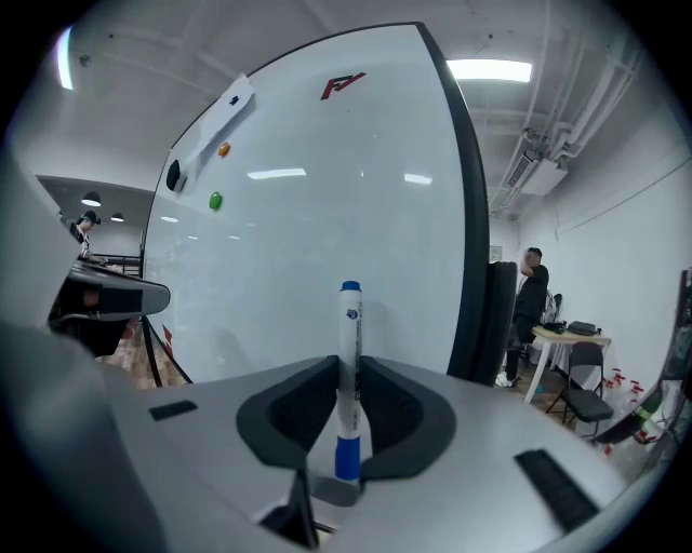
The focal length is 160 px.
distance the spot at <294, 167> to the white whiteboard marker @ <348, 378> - 222 millimetres.
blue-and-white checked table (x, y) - Not in this picture.
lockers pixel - No lockers in view.
